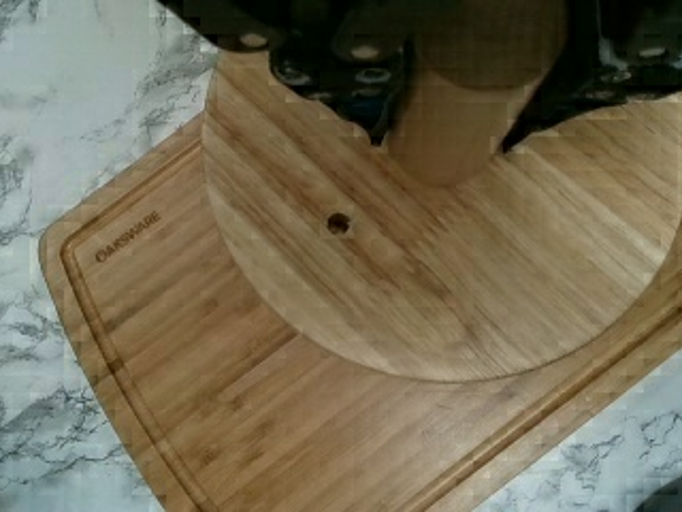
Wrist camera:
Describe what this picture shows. A black gripper is above a round wooden disc with a small hole, which lies on a rectangular wooden cutting board on a marble-patterned surface.
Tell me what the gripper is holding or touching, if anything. The gripper appears to have a plain, tan, rounded object between its black fingers.
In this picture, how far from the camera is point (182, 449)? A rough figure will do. approximately 39 centimeters
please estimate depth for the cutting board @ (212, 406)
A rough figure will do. approximately 39 centimeters
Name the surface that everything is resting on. A white and grey marble-patterned surface
